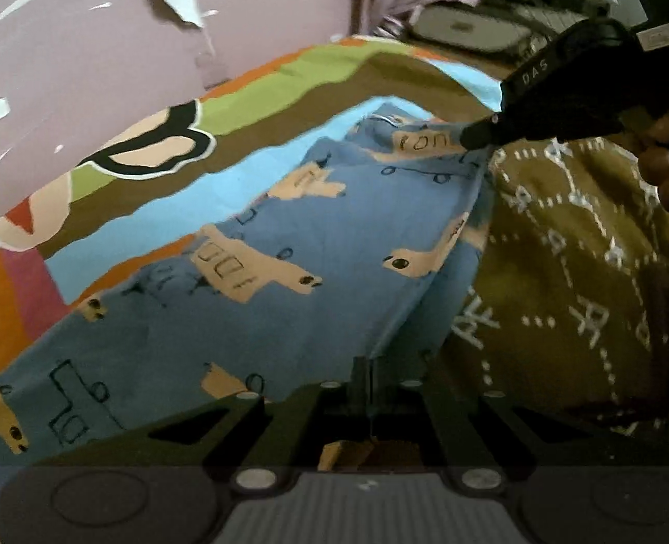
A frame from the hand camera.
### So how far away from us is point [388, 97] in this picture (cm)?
Approx. 40.2 cm

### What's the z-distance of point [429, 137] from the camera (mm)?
Approx. 278 mm

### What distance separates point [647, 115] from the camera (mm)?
Approx. 140 mm

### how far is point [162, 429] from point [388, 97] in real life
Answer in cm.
Approx. 41.2 cm

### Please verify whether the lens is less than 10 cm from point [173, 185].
Nope

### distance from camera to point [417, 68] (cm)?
Approx. 41.4 cm

